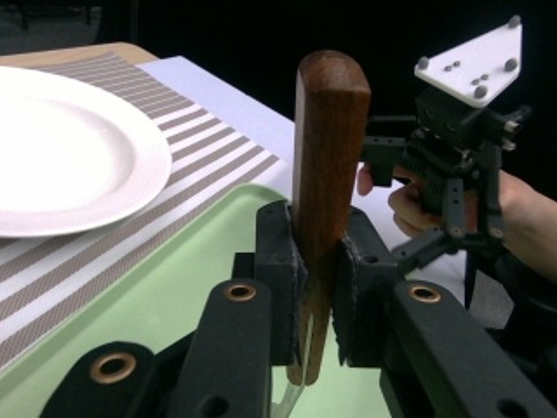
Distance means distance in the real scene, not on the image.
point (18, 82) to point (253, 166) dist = 0.237 m.
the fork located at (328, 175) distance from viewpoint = 0.075 m.
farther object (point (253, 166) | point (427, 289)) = Point (253, 166).
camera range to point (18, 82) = 0.334 m.
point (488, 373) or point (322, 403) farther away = Point (322, 403).
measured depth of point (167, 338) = 0.241 m.
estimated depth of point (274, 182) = 0.428 m.
